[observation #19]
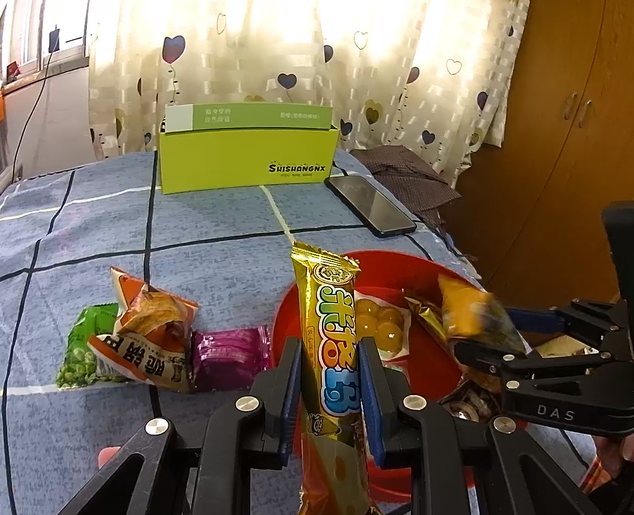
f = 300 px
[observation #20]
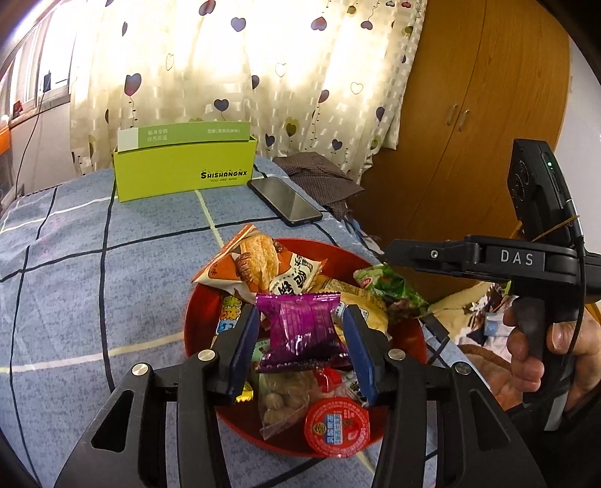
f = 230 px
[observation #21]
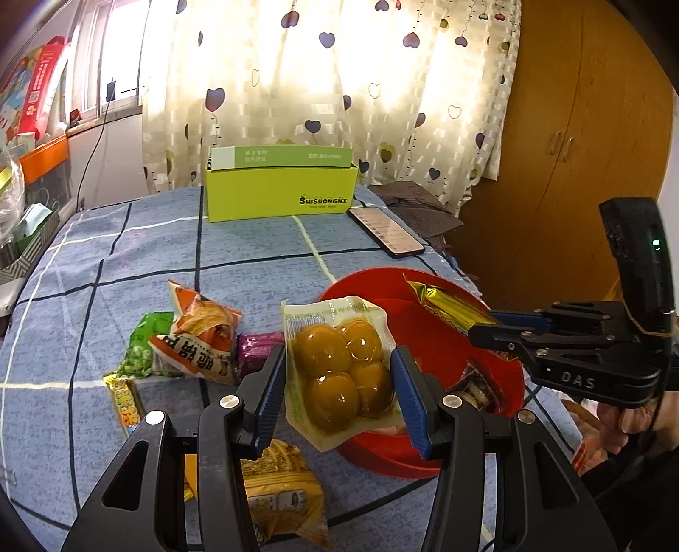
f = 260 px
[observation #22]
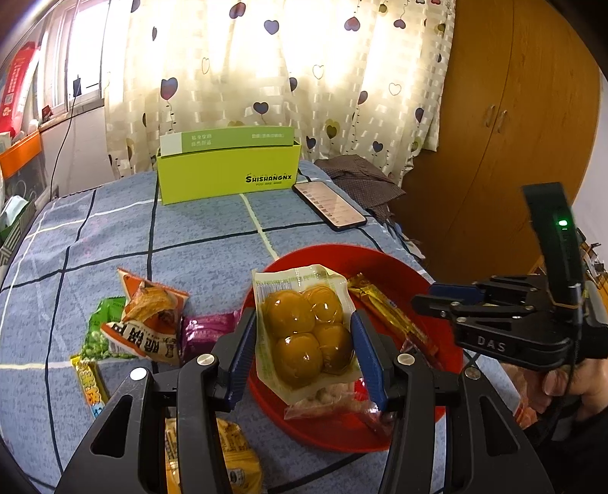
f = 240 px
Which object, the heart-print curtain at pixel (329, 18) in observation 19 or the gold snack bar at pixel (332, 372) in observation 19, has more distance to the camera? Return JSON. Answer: {"value": "heart-print curtain"}
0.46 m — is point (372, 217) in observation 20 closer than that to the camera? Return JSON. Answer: {"value": false}
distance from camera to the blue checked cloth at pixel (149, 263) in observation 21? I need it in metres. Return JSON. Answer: {"value_m": 0.296}
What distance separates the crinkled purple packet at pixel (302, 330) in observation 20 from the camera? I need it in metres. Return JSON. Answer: {"value_m": 0.127}
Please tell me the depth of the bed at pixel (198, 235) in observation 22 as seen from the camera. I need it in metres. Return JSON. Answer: {"value_m": 0.320}
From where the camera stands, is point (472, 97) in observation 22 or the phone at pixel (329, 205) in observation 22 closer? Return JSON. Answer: {"value": "phone at pixel (329, 205) in observation 22"}
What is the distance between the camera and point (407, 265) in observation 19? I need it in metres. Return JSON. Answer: {"value_m": 0.286}
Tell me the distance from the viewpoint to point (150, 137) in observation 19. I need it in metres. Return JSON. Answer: {"value_m": 0.606}
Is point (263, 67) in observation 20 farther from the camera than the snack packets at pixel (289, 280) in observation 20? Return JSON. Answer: {"value": true}
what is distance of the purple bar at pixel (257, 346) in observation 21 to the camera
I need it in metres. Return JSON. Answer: {"value_m": 0.208}
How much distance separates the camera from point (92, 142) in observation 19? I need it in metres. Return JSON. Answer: {"value_m": 0.542}
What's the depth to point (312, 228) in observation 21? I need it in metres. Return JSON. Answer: {"value_m": 0.429}
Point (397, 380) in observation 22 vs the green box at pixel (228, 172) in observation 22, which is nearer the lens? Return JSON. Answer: {"value": "point (397, 380) in observation 22"}
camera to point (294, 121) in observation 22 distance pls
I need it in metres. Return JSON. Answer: {"value_m": 0.720}
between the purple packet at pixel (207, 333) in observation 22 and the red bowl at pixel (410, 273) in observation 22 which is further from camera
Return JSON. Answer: {"value": "red bowl"}
